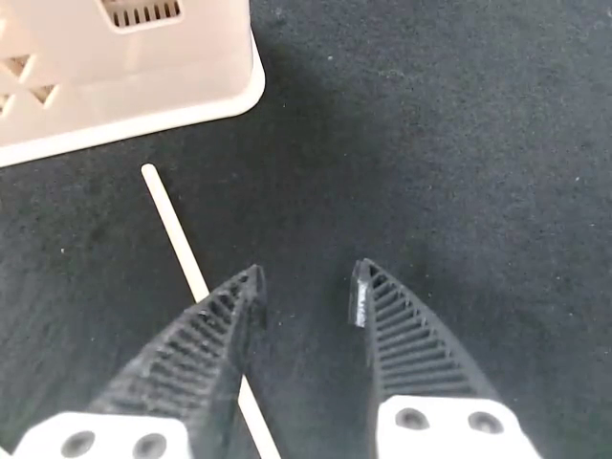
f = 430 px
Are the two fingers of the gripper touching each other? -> No, they are apart.
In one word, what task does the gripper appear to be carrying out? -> Picking
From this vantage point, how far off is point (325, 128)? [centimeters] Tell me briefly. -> Point (325, 128) has a depth from the camera of 19.4 centimetres.
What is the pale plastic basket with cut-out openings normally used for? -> It is normally used for holding and storing small items.
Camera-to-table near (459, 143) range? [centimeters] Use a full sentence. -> The estimated depth of the table near (459, 143) from the camera is 19.4 centimetres.
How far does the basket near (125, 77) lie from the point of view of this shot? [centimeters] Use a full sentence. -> Along the camera's viewing axis, the basket near (125, 77) is 15.4 centimetres out.
